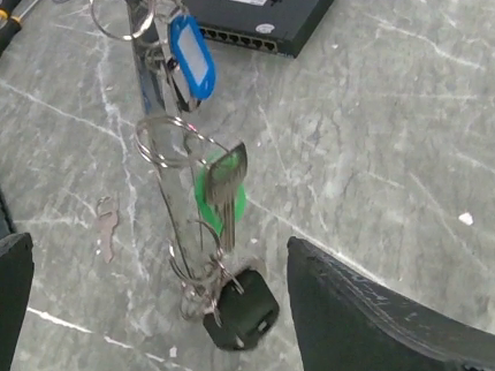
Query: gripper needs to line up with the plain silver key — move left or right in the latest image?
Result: left
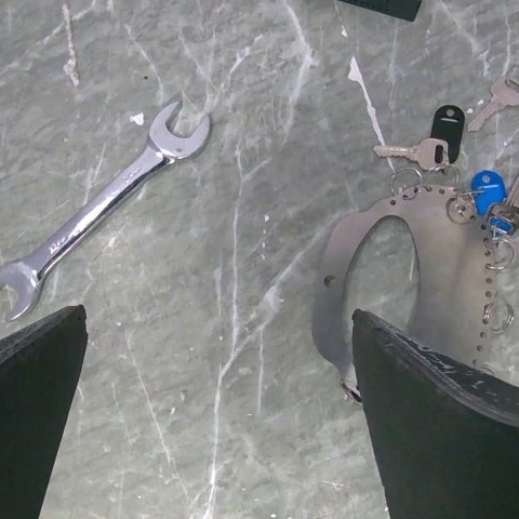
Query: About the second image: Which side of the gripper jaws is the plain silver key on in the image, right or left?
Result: right
